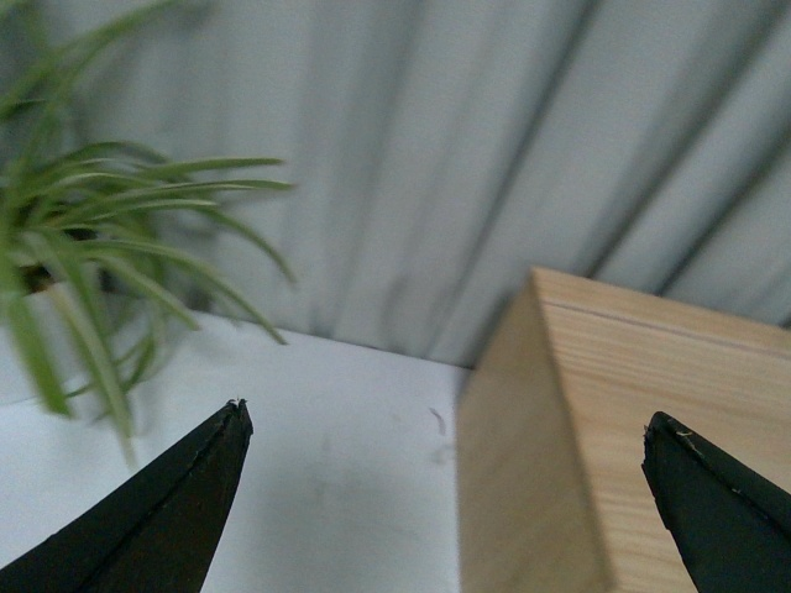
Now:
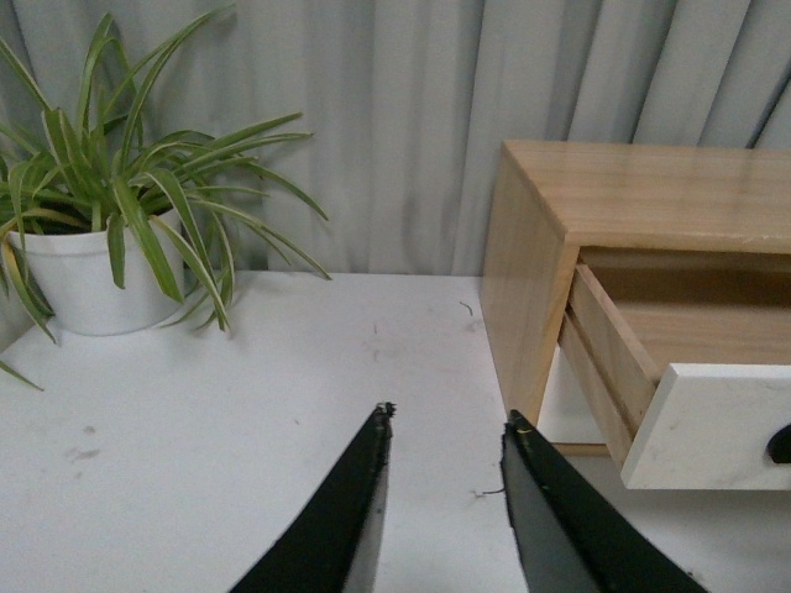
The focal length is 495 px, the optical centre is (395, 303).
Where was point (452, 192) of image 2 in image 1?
[453, 283]
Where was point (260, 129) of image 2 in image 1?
[224, 164]
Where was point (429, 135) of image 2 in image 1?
[441, 219]
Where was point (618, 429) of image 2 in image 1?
out of view
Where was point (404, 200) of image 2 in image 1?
[392, 279]
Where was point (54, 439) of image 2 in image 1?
out of view
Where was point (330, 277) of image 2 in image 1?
[286, 341]
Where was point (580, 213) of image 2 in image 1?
[635, 514]
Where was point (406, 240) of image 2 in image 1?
[384, 317]
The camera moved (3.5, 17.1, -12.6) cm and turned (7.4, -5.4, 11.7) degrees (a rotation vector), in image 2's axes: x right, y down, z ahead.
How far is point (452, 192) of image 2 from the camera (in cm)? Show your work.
Same point in image 1: (453, 283)
Lens distortion: small
Corrected for the turn = (453, 283) rotated by (-7.4, 5.4, -11.7) degrees = (502, 330)
Disparity in y = 330 − 192 = 138 px
Pixels from centre = 330 − 303 = 27 px
Depth = (focal length × move down − pixels from centre × move ahead) / disparity = (495 × 17.1 − 27 × (-12.6)) / 138 = (8464.5 − (-340.2)) / 138 = 8804.7 / 138 = 63.8 cm
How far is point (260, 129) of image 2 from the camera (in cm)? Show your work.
Same point in image 1: (224, 164)
Lens distortion: small
Corrected for the turn = (224, 164) rotated by (-7.4, 5.4, -11.7) degrees = (261, 264)
Disparity in y = 264 − 129 = 135 px
Pixels from centre = 264 − 303 = -39 px
Depth = (focal length × move down − pixels from centre × move ahead) / disparity = (495 × 17.1 − (-39) × (-12.6)) / 135 = (8464.5 − 491.4) / 135 = 7973.1 / 135 = 59.1 cm
